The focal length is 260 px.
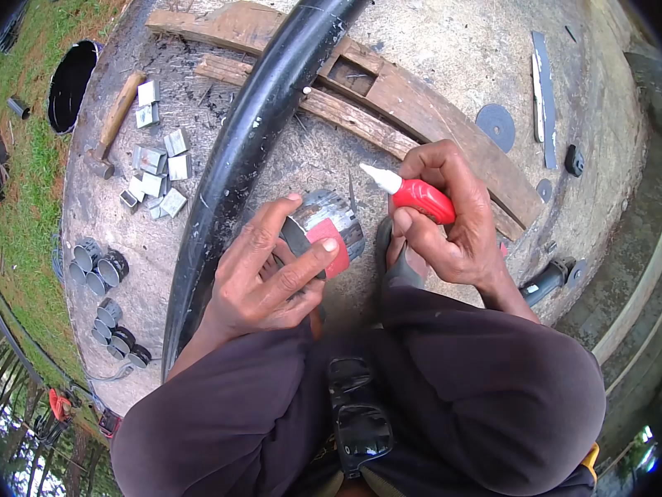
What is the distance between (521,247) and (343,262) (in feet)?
1.649

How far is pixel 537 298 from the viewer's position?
1.542 ft

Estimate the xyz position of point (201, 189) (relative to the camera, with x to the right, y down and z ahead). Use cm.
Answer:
(-15.7, -7.3, 27.6)

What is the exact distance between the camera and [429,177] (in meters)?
0.182

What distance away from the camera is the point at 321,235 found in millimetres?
199

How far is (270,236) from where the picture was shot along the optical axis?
0.194m

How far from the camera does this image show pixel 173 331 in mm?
379

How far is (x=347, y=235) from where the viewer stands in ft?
0.692

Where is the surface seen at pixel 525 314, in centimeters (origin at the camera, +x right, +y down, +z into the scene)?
(23.1, 7.6, 22.8)

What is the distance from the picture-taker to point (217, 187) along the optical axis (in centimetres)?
26.9

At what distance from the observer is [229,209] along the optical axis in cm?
28.8

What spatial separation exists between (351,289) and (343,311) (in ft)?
0.183

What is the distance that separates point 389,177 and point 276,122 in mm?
156

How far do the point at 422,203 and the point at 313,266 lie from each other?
90 millimetres

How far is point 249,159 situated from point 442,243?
21.4cm

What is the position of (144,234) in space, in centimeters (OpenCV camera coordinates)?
(-36.6, -2.8, 40.4)

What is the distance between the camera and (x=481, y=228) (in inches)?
6.21

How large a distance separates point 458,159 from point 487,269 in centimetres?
9.6
